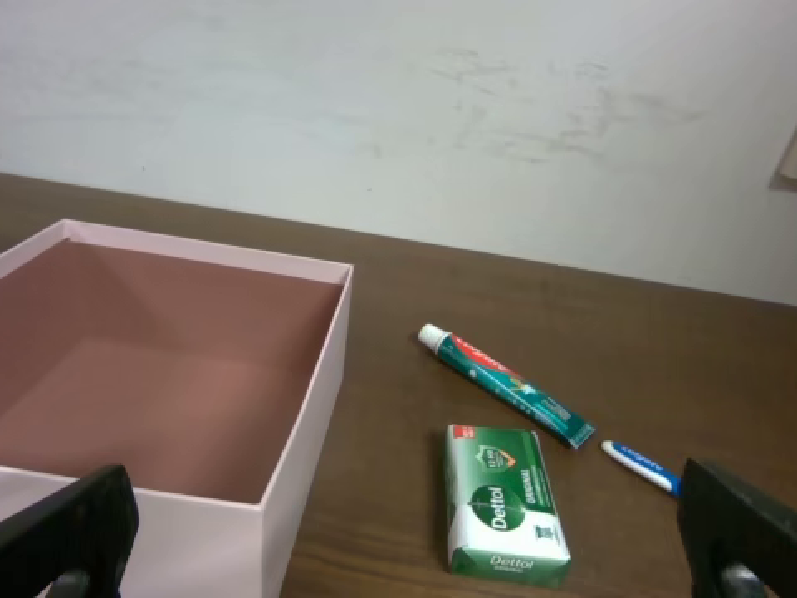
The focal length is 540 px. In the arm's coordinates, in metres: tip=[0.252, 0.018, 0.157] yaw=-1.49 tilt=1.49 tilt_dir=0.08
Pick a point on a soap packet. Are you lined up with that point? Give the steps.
Soap packet: at (500, 502)
Where the gripper would land if lowered vertically: below the image
Gap right in the image ≈ 0.072 m
Gap up in the image ≈ 0.126 m
Image right, in the arm's axes = (cos(yaw), sin(yaw)) = (cos(-1.49), sin(-1.49)) = (0.081, -0.997)
Image up, in the arm's axes = (-sin(yaw), cos(yaw)) = (0.997, 0.081)
Move = gap right × image right + gap up × image up = 0.072 × (0.081, -0.997) + 0.126 × (0.997, 0.081) = (0.131, -0.062) m
Goal = tip + move = (0.252, 0.018) + (0.131, -0.062) = (0.383, -0.044) m
Length of the move = √(0.131² + (-0.062)²) = 0.145 m
Lined up (within 0.02 m)? 0.145 ≥ 0.02, so no
